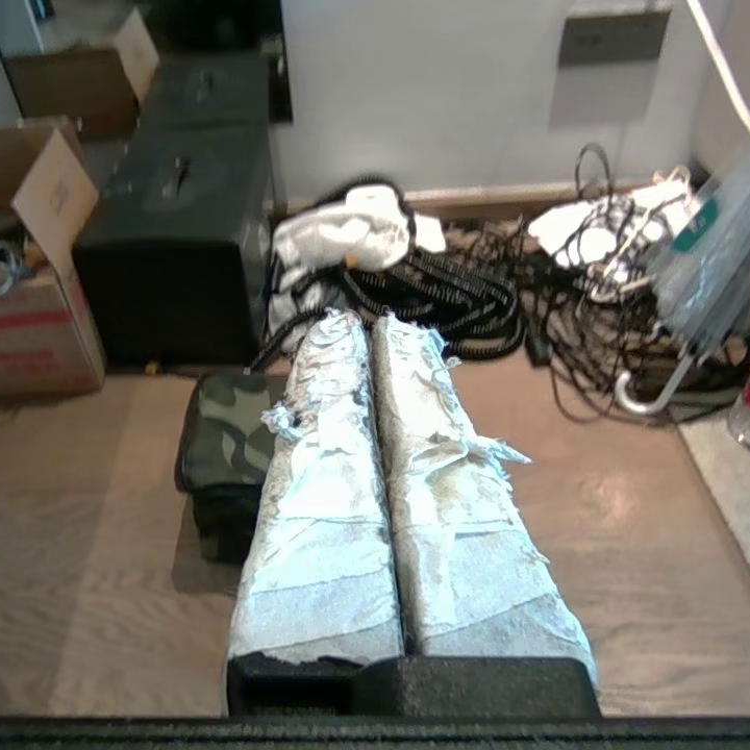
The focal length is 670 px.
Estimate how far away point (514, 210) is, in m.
1.372
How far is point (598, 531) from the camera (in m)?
0.871
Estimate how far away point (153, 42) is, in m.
1.173
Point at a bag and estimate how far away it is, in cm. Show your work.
Pixel: (226, 446)
Edge pixels: (204, 557), (240, 374)
Span in the image = sqrt((240 - 204)^2 + (557 - 374)^2) = 187 px
Physical span ≈ 23.9 cm
Distance = focal length * physical span / span in the image = 670 * 23.9 / 187 = 85.6 cm
